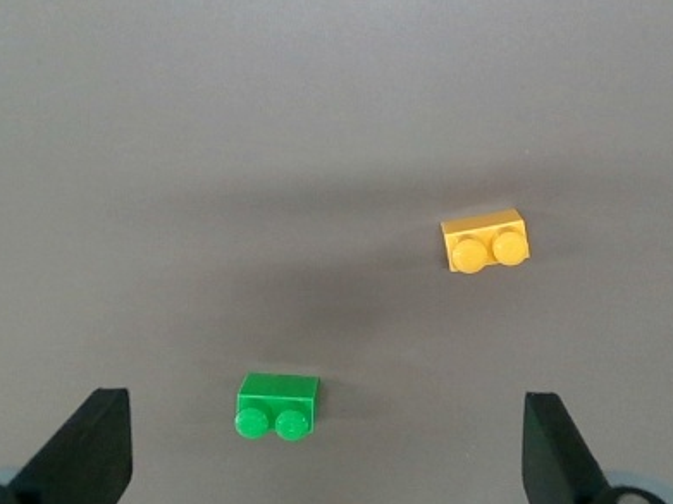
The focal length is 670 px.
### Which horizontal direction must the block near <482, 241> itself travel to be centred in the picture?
Left.

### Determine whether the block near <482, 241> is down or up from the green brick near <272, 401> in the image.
Up.

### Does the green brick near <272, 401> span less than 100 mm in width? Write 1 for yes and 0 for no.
1

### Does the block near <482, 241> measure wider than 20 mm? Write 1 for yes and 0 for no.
1

